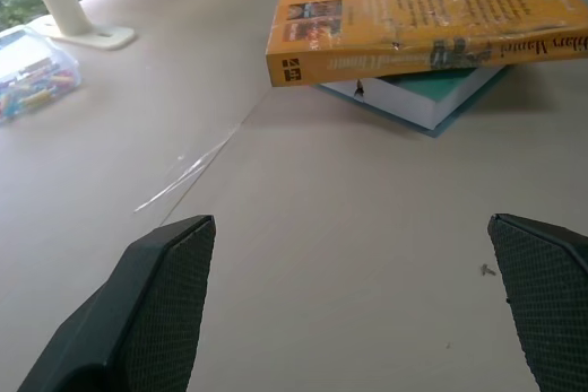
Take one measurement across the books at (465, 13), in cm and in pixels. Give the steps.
True span ≈ 22.3 cm
Endpoints: (271, 32), (583, 2)
Span in pixels = √((583 - 271)² + (32 - 2)²) = 313 px
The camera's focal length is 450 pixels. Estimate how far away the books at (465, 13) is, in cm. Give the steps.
Depth = focal length · true span / span in pixels = 450 · 22.3 / 313 = 32.1 cm
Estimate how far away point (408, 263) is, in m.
0.232
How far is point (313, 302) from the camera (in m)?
0.224
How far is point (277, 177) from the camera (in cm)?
29.9
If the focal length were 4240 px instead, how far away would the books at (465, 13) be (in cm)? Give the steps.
Depth = focal length · true span / span in pixels = 4240 · 22.3 / 313 = 302.1 cm
